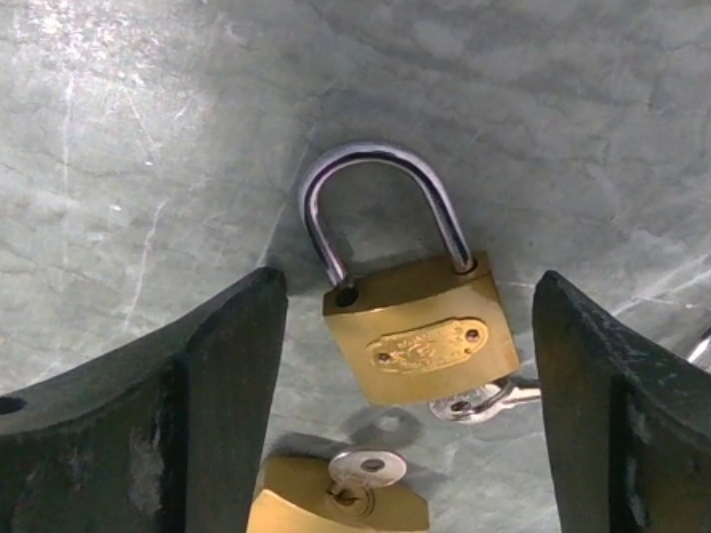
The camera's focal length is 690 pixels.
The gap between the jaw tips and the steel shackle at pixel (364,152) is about 32 millimeters.
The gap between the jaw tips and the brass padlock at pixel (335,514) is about 72 millimeters.
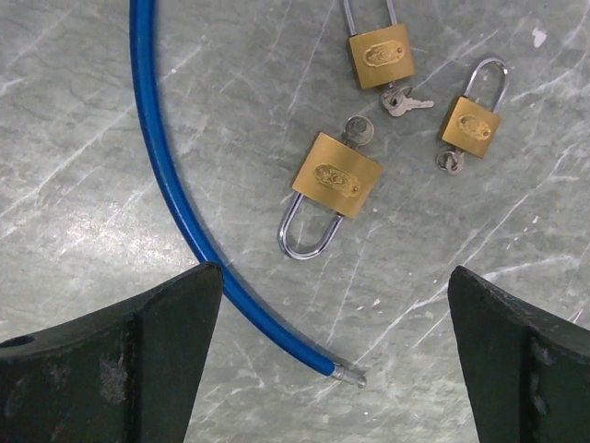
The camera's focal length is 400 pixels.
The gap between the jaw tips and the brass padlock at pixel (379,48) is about 154 millimeters.
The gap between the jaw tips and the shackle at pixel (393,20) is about 177 millimeters.
